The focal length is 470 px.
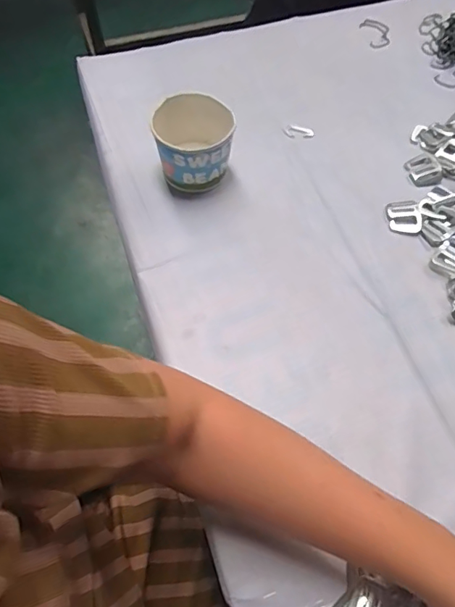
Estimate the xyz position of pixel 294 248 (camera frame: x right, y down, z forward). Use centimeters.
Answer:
(7.4, -6.1, 51.9)

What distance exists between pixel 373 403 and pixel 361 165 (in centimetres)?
30.2

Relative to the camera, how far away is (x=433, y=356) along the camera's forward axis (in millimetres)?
466

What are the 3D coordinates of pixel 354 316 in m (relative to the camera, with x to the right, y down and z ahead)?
(0.131, 0.013, 0.483)

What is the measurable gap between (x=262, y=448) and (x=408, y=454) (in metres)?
0.18

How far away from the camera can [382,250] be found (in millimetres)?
522

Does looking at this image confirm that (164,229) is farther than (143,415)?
Yes

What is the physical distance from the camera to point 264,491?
1.012 ft

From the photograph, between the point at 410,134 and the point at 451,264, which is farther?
the point at 410,134

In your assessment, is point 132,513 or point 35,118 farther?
point 35,118

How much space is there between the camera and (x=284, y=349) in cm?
47.3

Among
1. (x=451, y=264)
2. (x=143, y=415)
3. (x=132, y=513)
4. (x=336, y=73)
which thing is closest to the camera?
(x=143, y=415)

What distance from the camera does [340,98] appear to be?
0.66m

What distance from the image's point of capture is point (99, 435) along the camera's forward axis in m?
0.24

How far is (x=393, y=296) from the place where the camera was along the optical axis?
495 mm

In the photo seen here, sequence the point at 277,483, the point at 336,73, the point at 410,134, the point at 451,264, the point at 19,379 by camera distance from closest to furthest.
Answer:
the point at 19,379 < the point at 277,483 < the point at 451,264 < the point at 410,134 < the point at 336,73

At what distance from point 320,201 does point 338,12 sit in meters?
0.39

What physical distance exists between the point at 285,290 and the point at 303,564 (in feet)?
0.84

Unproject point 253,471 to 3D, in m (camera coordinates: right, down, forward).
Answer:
(0.018, 0.112, 0.309)

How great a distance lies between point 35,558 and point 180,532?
254mm

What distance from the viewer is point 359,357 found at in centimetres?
46.7

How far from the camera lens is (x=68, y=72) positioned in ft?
5.54

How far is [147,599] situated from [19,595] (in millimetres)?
240
